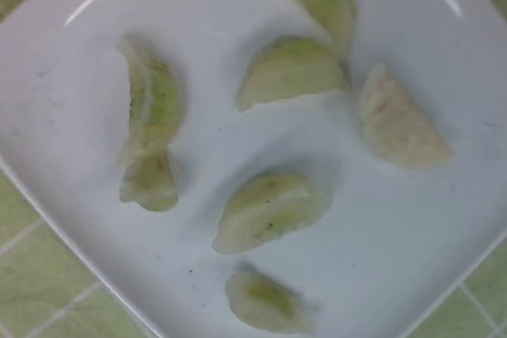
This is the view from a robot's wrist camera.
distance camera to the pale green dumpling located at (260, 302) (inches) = 13.4
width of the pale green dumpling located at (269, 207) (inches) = 1.2
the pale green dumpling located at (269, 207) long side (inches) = 2.0
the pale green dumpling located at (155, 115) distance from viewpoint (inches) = 12.3
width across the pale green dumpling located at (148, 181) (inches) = 1.0
